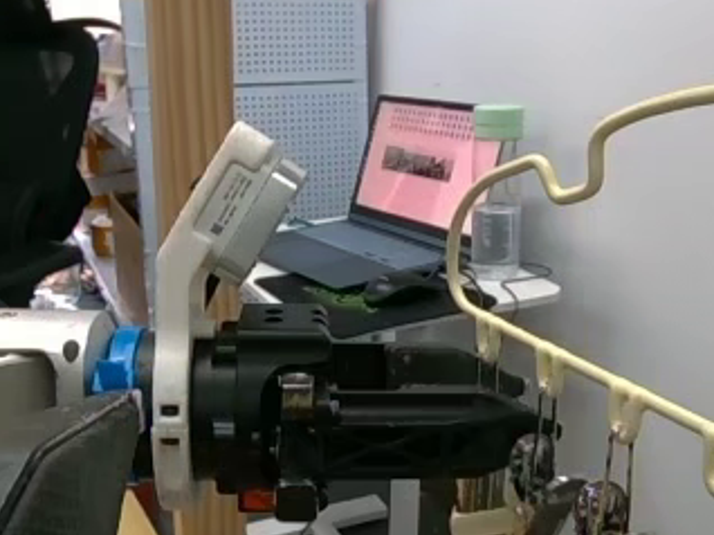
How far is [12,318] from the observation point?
29.3cm

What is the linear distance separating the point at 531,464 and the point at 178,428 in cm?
11.2

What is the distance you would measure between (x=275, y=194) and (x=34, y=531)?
0.21m

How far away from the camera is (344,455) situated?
274mm

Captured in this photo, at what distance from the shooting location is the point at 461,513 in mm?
298

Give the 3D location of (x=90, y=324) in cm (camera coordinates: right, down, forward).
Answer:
(-8.7, 1.9, 28.9)

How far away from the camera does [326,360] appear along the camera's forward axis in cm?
29.1

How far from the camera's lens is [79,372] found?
274 mm

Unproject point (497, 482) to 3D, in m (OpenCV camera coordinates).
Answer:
(0.047, 0.072, 0.292)

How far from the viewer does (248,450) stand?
0.28 meters

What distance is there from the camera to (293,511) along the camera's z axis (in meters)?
0.28

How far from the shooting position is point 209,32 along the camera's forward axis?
1.697 ft

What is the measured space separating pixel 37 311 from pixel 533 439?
17.3 centimetres

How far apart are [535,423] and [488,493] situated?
3.2 cm

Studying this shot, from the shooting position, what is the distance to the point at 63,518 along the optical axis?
79 millimetres

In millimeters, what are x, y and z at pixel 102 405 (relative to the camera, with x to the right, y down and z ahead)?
(-28, 15, 96)
